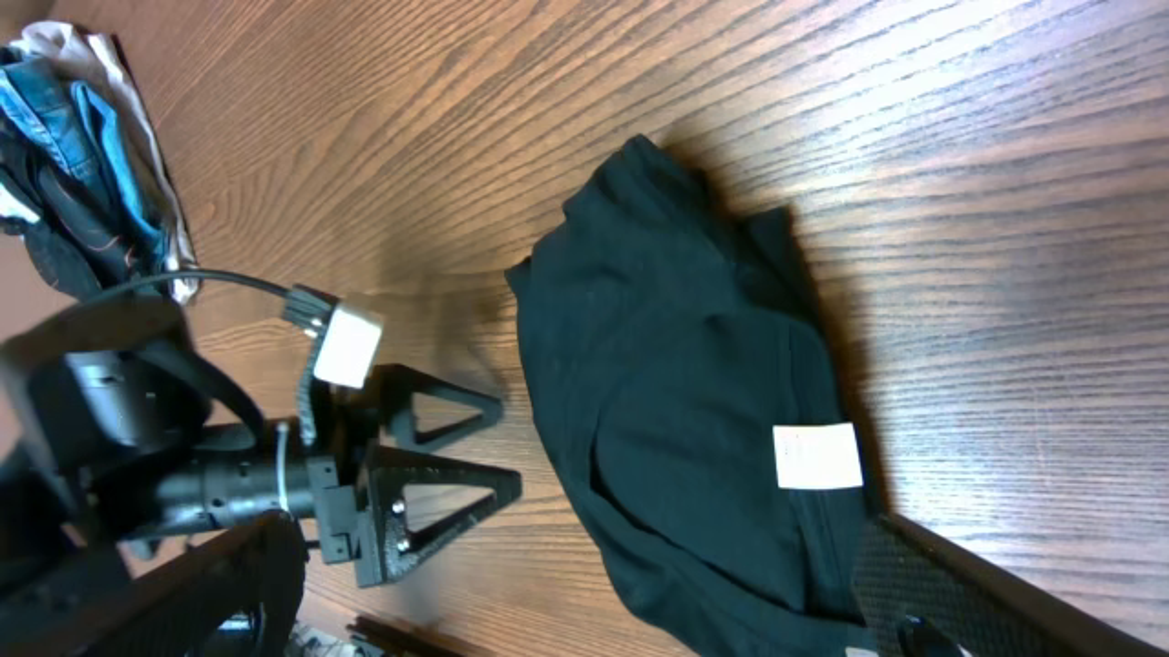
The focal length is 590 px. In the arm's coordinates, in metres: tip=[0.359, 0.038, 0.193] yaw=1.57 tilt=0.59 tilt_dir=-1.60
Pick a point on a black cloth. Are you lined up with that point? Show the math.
Black cloth: pixel (676, 353)
Where the gripper would land: (847, 251)
Error right in the picture ≈ -0.061 m
Error up in the picture ≈ -0.052 m
Picture right, in the arm's axes = (cos(yaw), sin(yaw)) = (cos(1.57), sin(1.57)) = (0.001, 1.000)
Picture up, in the arm's axes = (-sin(yaw), cos(yaw)) = (-1.000, 0.001)
Move = error right · picture right + error up · picture up = -0.061 · (0.001, 1.000) + (-0.052) · (-1.000, 0.001) = (0.052, -0.061) m
Target = tip + move = (0.359, 0.038) + (0.052, -0.061) = (0.411, -0.023) m
Length of the move = √(0.052² + (-0.061)²) = 0.080 m
Lined up (within 0.02 m)? 0.080 ≥ 0.02, so no
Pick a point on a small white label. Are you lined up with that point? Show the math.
Small white label: pixel (817, 458)
Where the gripper would land: (847, 251)
Error right in the picture ≈ 0.009 m (measured parallel to the ground, though from here the point appears left of the landing spot)
Error up in the picture ≈ -0.082 m
Picture right, in the arm's axes = (cos(yaw), sin(yaw)) = (cos(1.57), sin(1.57)) = (0.001, 1.000)
Picture up, in the arm's axes = (-sin(yaw), cos(yaw)) = (-1.000, 0.001)
Move = error right · picture right + error up · picture up = 0.009 · (0.001, 1.000) + (-0.082) · (-1.000, 0.001) = (0.082, 0.009) m
Target = tip + move = (0.359, 0.038) + (0.082, 0.009) = (0.441, 0.047) m
Length of the move = √(0.082² + 0.009²) = 0.082 m
Lined up (within 0.02 m)? 0.082 ≥ 0.02, so no
